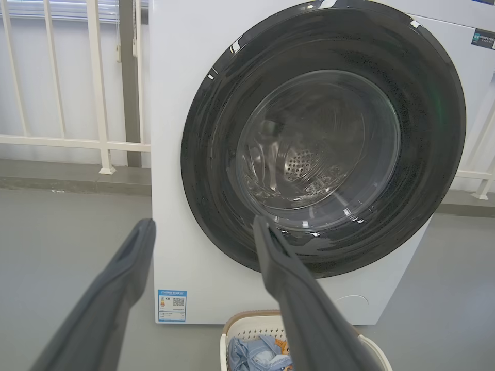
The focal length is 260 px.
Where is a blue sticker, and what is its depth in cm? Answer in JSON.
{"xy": [172, 298], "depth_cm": 56.2}
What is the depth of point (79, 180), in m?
1.181
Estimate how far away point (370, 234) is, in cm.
47.2
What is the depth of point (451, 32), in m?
0.372
